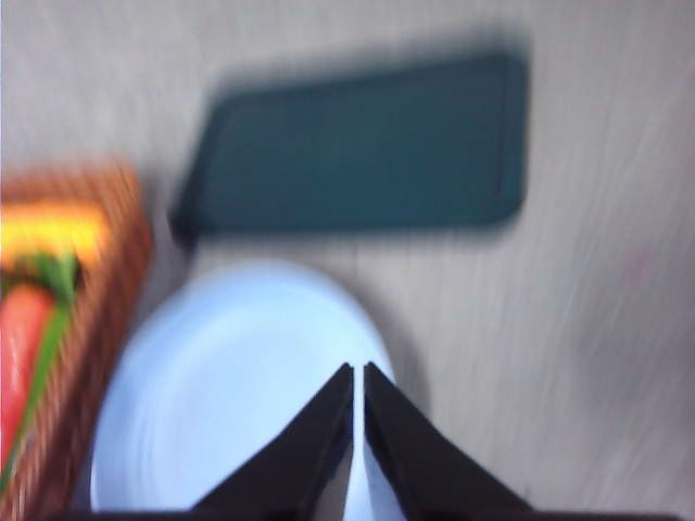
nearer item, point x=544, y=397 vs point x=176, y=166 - point x=544, y=397
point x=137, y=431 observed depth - 31.2 centimetres
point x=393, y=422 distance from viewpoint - 9.0 centimetres
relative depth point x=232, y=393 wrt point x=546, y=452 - 7.6 centimetres
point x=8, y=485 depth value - 27.1 centimetres
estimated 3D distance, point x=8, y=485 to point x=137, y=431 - 7.1 centimetres
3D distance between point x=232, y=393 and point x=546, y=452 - 18.5 centimetres
